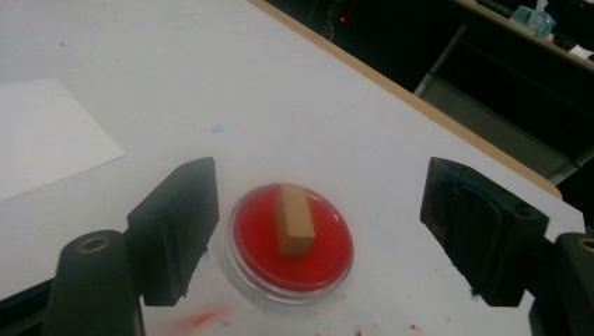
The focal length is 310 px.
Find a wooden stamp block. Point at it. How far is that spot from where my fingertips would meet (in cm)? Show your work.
Where the fingertips would meet: pixel (320, 191), depth ≈ 11.2 cm
Wooden stamp block: pixel (293, 221), depth ≈ 16.1 cm
Ahead = object depth - fingertip depth = 16.1 - 11.2 = 4.9 cm
Right of the fingertips ≈ -1.0 cm
Down from the fingertips ≈ 2.0 cm
Straight-line distance = √(ahead² + right² + down²) = √(4.9² + (-1.0)² + 2.0²) = 5.4 cm
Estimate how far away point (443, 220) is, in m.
0.090
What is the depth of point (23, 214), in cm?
15.6
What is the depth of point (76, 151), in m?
0.192
